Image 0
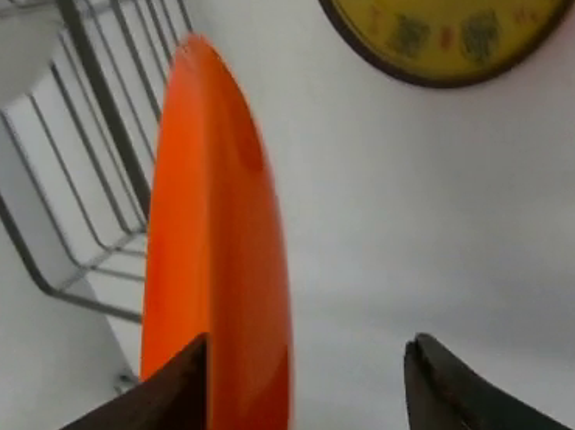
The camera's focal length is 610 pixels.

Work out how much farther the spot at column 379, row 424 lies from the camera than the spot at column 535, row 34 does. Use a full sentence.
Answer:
The distance from the camera to the spot at column 379, row 424 exceeds that to the spot at column 535, row 34 by 23.4 cm.
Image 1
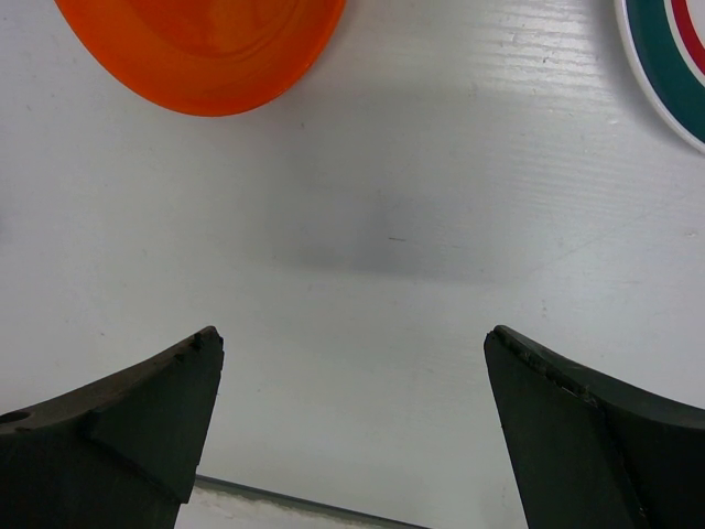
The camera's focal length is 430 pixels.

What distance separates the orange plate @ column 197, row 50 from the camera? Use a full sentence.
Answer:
The distance from the camera to the orange plate @ column 197, row 50 comes out to 20.9 cm.
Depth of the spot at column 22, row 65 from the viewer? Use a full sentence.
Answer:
From the viewpoint of this photo, the spot at column 22, row 65 is 24.3 cm away.
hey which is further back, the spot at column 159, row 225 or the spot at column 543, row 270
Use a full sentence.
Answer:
As for the spot at column 159, row 225 and the spot at column 543, row 270, the farther away is the spot at column 159, row 225.
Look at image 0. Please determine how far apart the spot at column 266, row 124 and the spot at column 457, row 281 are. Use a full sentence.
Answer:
From the spot at column 266, row 124 to the spot at column 457, row 281 it is 16.7 cm.
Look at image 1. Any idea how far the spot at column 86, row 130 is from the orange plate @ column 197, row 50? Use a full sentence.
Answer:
The spot at column 86, row 130 and the orange plate @ column 197, row 50 are 9.7 cm apart.
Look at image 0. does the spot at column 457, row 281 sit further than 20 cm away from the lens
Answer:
yes
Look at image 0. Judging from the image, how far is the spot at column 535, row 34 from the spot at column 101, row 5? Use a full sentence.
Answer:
The vector from the spot at column 535, row 34 to the spot at column 101, row 5 has a length of 35.3 cm.
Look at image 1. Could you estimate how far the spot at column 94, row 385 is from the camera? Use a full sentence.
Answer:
The z-distance from the camera to the spot at column 94, row 385 is 9.4 cm.
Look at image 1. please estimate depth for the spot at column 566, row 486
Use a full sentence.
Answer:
The spot at column 566, row 486 sits 9.1 cm from the camera.
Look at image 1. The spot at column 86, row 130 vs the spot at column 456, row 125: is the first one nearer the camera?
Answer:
no
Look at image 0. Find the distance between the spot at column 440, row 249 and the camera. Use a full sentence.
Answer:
Relative to the camera, the spot at column 440, row 249 sits at a depth of 36.9 cm.
